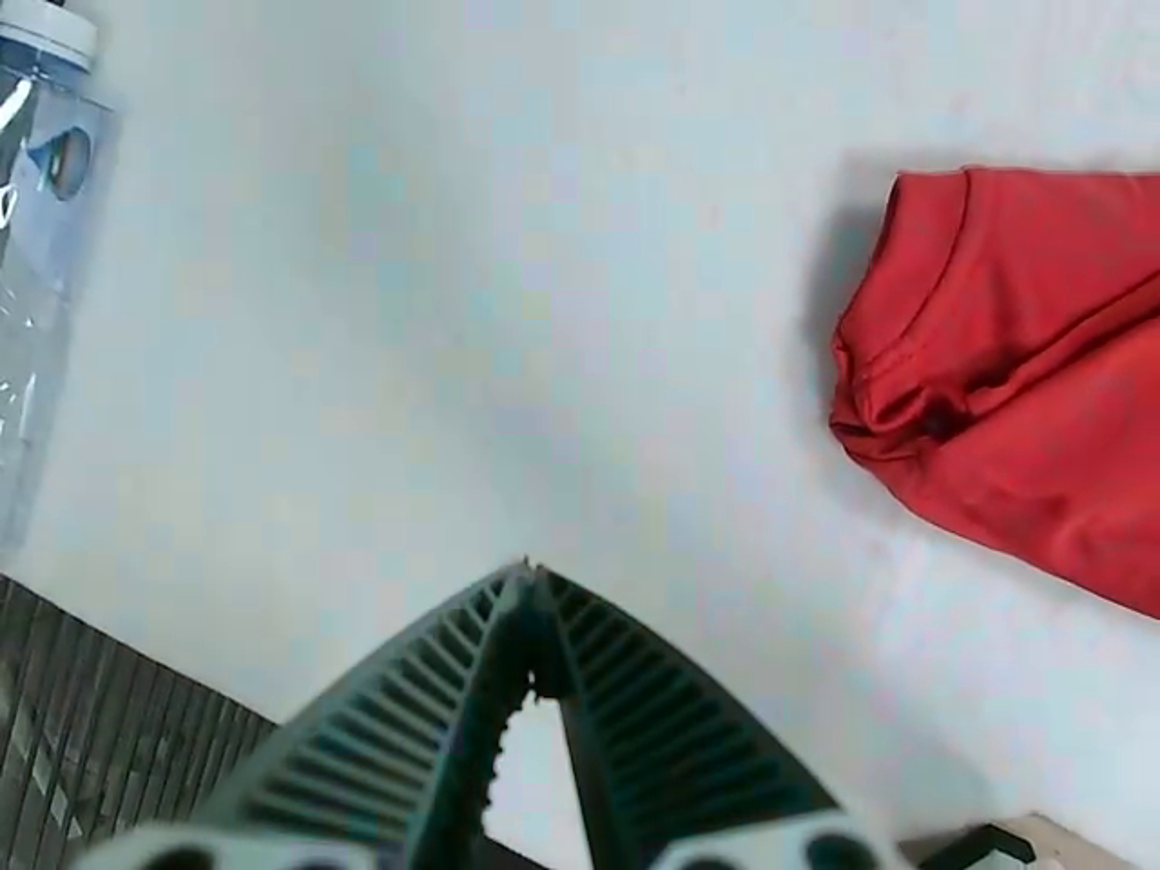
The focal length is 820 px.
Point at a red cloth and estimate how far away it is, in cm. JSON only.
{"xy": [997, 339], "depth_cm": 23.8}
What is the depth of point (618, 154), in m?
0.289
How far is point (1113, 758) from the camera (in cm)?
24.9
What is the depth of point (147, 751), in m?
1.186
